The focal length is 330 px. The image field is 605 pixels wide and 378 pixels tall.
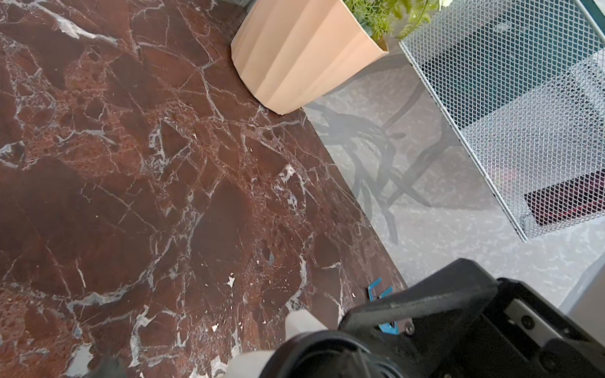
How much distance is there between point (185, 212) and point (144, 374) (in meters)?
0.142

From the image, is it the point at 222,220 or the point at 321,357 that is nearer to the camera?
the point at 321,357

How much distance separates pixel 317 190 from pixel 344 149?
0.684ft

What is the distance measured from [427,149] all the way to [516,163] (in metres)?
0.158

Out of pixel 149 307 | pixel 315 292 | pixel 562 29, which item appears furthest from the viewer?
pixel 562 29

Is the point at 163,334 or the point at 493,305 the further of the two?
the point at 163,334

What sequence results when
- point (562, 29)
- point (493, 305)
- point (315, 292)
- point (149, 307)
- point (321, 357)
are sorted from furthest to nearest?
1. point (562, 29)
2. point (315, 292)
3. point (149, 307)
4. point (493, 305)
5. point (321, 357)

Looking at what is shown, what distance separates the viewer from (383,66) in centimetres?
69.3

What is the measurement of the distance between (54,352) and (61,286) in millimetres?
39

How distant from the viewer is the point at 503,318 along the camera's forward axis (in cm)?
19.4

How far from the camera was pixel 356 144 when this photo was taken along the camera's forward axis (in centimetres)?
74.8

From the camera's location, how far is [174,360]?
251mm

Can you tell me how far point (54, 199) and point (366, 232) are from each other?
538 millimetres

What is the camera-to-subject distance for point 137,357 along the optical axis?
0.228 metres

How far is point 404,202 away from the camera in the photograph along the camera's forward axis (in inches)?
29.35

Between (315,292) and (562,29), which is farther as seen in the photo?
(562,29)

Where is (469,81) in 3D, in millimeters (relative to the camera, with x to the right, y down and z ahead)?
(240, -152, 563)

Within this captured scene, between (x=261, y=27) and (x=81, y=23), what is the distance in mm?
252

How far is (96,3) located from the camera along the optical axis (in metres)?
0.344

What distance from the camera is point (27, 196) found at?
0.206m

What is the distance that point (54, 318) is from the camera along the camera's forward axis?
19.2 centimetres

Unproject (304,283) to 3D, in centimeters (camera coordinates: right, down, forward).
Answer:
(-0.2, 11.3, 43.8)

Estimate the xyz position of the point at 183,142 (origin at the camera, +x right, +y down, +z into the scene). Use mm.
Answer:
(-137, -50, 365)
